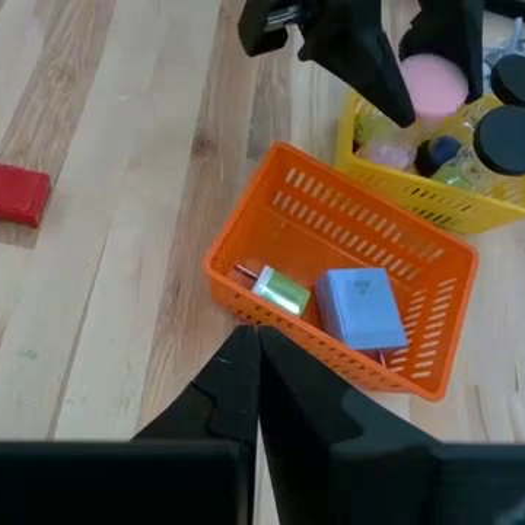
**Question:** In this photo, is the gripper on the left or the right side of the light-blue plug block at (362, 323)?
**Answer:** left

**Question:** Relative to where the orange basket at (309, 225) is in the frame, is the light-blue plug block at (362, 323) up or down?
**Answer:** down

**Question:** which direction does the orange basket at (309, 225) need to go to line up with the gripper, right or left as seen in the picture?
**Answer:** left

